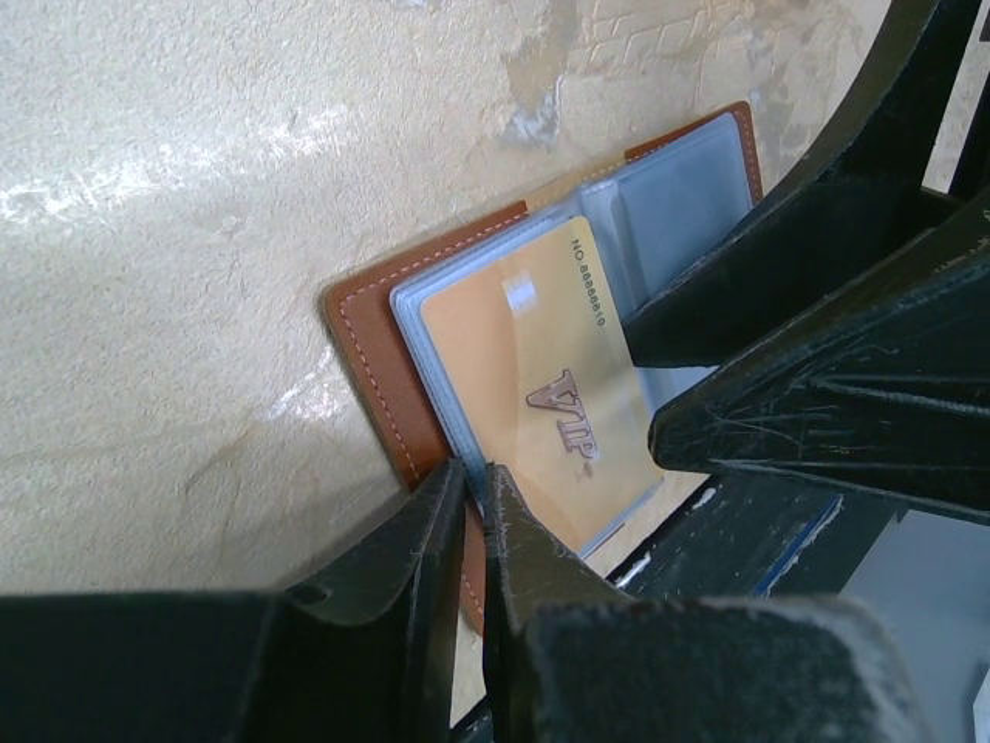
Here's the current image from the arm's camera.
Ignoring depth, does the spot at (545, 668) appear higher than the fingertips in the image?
No.
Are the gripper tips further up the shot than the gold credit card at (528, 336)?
No.
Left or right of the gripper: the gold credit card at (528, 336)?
Looks like right.
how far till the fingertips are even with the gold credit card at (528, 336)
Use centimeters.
2.7 cm in the pointing direction.
